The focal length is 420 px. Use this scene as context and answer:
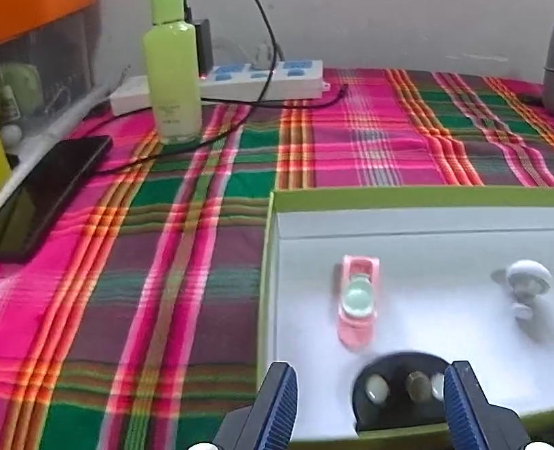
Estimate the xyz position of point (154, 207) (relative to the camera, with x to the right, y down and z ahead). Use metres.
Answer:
(-0.091, -0.014, 0.301)

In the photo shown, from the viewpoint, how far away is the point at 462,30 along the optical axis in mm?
558

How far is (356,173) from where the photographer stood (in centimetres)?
31.2

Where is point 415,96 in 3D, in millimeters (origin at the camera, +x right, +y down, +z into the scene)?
(154, -152, 451)

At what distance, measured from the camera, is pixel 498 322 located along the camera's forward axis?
0.188 m

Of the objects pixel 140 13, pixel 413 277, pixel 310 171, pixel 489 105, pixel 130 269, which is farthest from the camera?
pixel 140 13

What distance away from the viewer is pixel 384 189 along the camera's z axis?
23.5cm

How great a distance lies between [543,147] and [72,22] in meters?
0.618

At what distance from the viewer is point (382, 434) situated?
119 millimetres

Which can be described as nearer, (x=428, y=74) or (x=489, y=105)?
(x=489, y=105)

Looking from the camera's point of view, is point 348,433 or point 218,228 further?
point 218,228

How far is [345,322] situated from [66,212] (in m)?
0.247

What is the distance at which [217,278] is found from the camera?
0.237 meters

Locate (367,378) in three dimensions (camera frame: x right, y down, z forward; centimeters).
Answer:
(3.3, 5.9, 15.0)

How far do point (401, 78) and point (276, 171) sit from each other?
282 mm

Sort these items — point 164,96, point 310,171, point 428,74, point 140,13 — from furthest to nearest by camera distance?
point 140,13 → point 428,74 → point 164,96 → point 310,171

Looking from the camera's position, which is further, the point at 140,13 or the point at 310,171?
the point at 140,13

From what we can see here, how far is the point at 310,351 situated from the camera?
190mm

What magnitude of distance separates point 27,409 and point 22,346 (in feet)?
0.149

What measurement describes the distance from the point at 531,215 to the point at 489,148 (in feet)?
0.388

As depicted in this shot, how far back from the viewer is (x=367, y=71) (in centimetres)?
52.9

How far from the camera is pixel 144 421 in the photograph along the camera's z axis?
169mm

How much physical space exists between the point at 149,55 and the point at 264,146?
13.4cm
